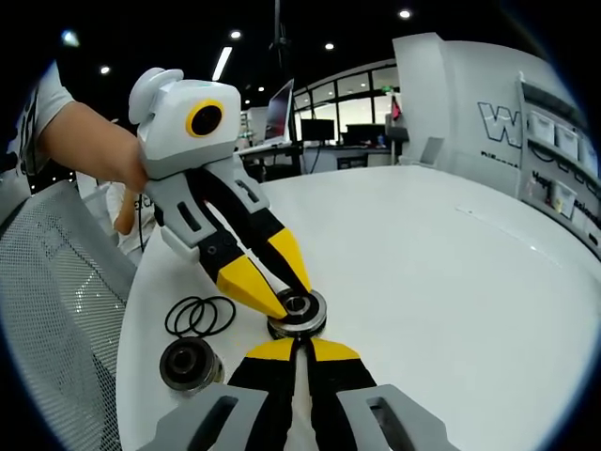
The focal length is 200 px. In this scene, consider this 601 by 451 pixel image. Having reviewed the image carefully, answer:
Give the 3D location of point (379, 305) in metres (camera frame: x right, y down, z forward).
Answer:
(0.063, 0.053, 0.146)

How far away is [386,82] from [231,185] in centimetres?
363.0

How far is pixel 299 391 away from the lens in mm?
92

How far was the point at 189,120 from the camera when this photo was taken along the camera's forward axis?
7.8 centimetres

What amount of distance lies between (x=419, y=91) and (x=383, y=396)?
2.548m

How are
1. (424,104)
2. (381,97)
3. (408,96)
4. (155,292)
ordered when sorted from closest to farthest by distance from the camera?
1. (155,292)
2. (424,104)
3. (408,96)
4. (381,97)

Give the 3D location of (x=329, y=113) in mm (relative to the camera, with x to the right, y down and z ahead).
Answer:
(579, -2703, 3581)

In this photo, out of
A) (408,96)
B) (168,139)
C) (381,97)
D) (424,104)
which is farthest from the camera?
(381,97)

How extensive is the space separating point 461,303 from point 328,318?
0.124 metres

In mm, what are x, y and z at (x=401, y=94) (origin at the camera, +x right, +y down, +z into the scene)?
(1194, -1749, 1681)

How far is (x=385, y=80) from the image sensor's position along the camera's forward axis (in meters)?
2.258

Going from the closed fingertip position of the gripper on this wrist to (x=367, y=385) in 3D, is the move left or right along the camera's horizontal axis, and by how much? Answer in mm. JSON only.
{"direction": "right", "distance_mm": 22}

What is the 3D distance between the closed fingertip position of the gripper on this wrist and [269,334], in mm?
29

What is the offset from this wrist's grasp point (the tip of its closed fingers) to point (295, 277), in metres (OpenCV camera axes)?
(-0.008, -0.037, 0.006)

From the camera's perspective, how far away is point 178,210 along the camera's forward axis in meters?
0.105

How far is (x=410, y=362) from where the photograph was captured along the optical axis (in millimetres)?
98

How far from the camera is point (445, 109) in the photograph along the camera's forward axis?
1.272 metres

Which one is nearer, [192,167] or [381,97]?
[192,167]

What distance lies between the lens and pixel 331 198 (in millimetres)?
388

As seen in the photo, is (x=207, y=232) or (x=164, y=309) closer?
(x=207, y=232)

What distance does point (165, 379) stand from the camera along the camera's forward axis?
0.248 ft

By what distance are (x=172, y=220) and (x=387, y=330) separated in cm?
16.1

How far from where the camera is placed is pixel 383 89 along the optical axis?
2.380m

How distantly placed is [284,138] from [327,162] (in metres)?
1.364

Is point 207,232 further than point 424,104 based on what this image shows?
No

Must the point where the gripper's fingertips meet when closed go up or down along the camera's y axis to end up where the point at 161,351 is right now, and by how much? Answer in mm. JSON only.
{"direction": "down", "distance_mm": 26}

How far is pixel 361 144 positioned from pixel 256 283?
2.428 m
